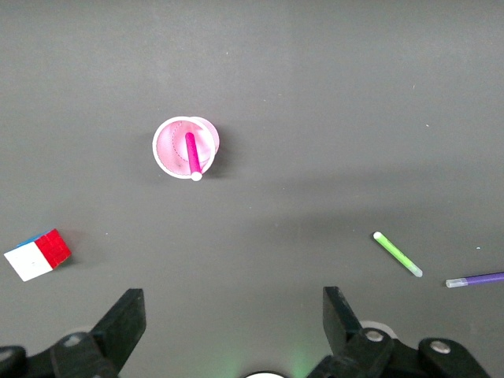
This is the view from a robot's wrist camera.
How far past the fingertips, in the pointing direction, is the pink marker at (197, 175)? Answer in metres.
approximately 0.27 metres
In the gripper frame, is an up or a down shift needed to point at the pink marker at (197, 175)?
up
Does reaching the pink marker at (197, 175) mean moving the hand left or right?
left
